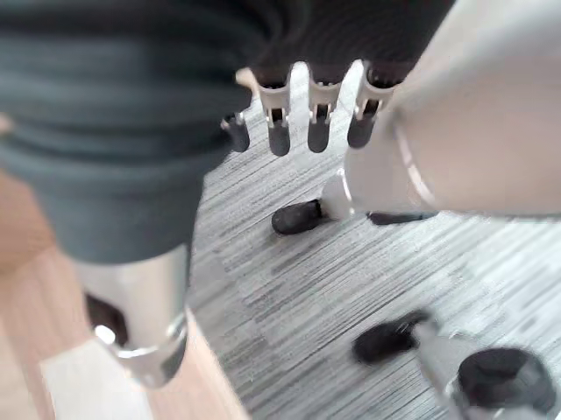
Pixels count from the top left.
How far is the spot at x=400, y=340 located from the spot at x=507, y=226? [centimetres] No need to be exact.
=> The distance is about 38 cm.
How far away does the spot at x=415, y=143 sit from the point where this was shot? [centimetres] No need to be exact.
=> Looks like 20 cm.
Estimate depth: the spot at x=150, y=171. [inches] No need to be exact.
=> The camera is 3 in from the spot at x=150, y=171.
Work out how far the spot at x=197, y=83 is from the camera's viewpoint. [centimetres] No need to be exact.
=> That's 7 cm.
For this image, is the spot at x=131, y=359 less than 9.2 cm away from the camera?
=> no
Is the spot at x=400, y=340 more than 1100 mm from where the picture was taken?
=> no
